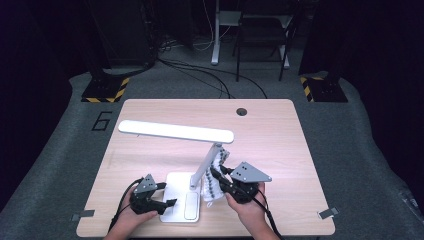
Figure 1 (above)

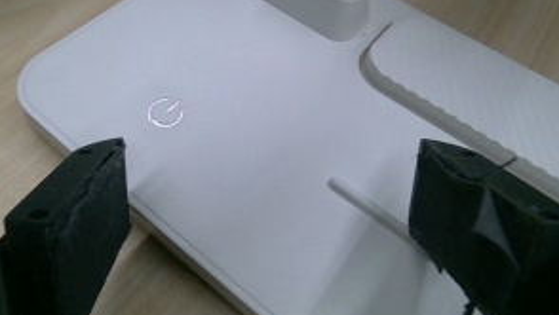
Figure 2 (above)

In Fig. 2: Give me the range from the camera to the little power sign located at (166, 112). 0.128 metres.
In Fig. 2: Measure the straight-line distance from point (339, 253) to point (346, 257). 0.002 metres.
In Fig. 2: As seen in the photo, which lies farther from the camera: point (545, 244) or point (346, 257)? Point (346, 257).
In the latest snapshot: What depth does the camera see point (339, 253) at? 0.117 metres.
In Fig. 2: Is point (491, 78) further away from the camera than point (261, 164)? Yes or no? Yes.
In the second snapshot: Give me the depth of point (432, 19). 0.159 metres.
